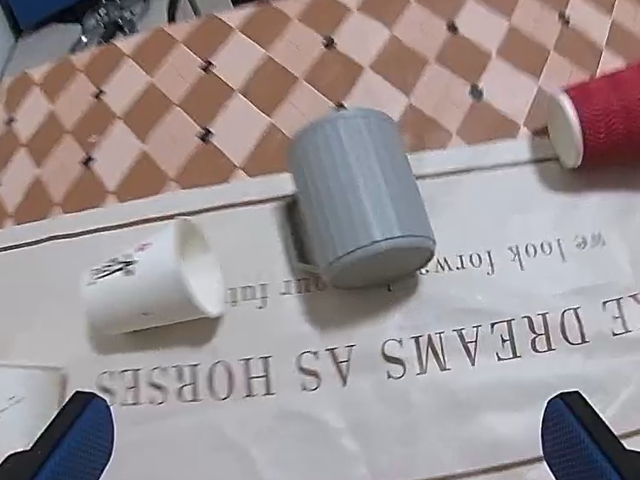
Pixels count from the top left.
If a robot asked for the item further left, in the camera's view, chose wrongly, which did it take, the white paper cup at (167, 281) or the red ribbed paper cup at (639, 112)?
the red ribbed paper cup
Would someone who claims the white paper cup at (167, 281) lies left of the image centre be mistaken?
no
To stop the red ribbed paper cup at (639, 112) from being pushed sideways into the grey mug, which side of the red ribbed paper cup at (639, 112) should a stopper go on, right or left, as the camera sees it?
left
If pixels are streamed from the bottom row upward, does the white paper cup at (167, 281) arrive after the red ribbed paper cup at (639, 112)?
no
If this picture were rotated 90 degrees counterclockwise, which of the grey mug or the red ribbed paper cup at (639, 112) would be further left?
the red ribbed paper cup
